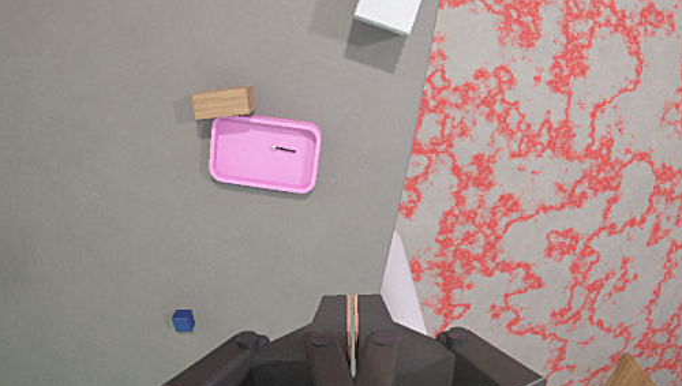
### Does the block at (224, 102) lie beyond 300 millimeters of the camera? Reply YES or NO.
YES.

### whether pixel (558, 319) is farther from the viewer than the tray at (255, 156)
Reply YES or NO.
YES.

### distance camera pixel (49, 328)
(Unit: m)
0.511

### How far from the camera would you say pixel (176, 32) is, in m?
0.393

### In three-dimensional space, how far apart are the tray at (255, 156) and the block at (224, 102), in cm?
6.4

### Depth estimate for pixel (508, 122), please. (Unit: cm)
112.6

